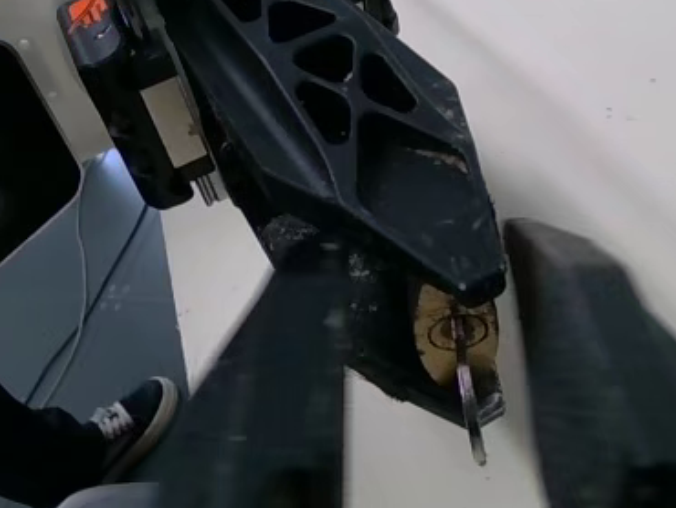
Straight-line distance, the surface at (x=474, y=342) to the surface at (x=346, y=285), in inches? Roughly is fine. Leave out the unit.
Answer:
1
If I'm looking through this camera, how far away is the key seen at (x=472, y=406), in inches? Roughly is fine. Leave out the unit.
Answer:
4
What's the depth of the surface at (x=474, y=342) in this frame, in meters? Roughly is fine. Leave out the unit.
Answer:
0.09
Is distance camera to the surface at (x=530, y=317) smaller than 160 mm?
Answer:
yes
